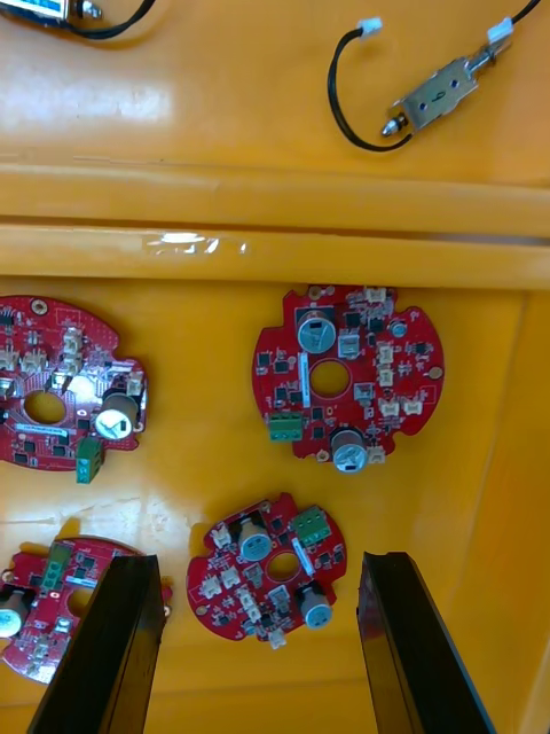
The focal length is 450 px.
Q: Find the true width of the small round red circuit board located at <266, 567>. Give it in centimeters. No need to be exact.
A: 9
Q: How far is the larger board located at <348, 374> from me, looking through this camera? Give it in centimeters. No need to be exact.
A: 22
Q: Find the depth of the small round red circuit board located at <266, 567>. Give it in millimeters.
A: 246
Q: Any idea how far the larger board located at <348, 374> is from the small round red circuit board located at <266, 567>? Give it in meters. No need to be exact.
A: 0.12
